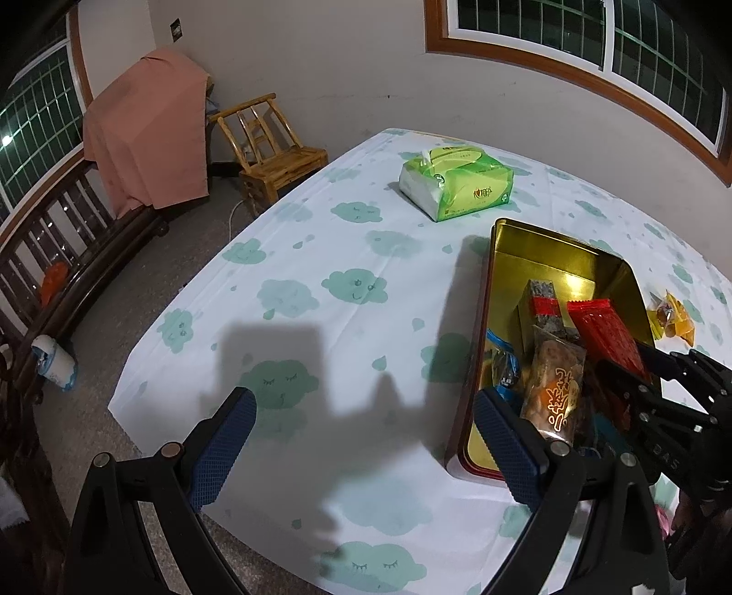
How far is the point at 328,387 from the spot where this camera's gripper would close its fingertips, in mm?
91

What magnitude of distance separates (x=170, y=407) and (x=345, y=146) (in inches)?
58.61

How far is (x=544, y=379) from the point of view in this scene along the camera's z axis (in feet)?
0.52

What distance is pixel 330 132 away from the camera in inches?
51.06

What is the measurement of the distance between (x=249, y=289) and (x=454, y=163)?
28.6 centimetres

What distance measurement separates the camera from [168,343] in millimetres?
248

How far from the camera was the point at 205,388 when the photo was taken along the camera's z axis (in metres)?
0.22

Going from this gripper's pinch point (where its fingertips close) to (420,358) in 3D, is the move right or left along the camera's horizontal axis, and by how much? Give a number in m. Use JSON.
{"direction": "right", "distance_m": 0.045}

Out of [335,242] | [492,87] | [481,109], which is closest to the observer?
[335,242]

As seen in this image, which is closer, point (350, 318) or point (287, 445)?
point (287, 445)

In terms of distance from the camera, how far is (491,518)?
0.462ft

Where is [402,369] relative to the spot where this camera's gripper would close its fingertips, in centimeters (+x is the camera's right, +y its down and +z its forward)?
(3.0, 1.1, 8.8)

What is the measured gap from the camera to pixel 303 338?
24.3 cm

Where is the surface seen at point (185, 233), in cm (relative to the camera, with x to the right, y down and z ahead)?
(-117.5, -50.8, 152.1)

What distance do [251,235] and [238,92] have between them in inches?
69.04

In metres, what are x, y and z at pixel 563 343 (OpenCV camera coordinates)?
(0.145, 0.024, 0.169)

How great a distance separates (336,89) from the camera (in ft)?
3.57

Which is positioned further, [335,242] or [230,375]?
[335,242]

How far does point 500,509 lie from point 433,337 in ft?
0.50

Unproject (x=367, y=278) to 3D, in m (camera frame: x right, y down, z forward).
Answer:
(0.003, -0.033, 0.280)

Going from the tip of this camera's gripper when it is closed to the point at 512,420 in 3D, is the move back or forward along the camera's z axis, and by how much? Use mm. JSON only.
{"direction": "back", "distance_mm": 49}

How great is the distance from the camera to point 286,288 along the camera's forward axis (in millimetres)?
281

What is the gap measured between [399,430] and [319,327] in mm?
113

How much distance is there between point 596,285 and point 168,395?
0.47 metres

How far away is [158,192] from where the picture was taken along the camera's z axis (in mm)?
1331

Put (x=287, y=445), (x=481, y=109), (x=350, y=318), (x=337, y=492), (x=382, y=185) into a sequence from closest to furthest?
(x=337, y=492) → (x=287, y=445) → (x=350, y=318) → (x=382, y=185) → (x=481, y=109)

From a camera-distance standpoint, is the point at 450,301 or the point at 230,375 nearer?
the point at 230,375
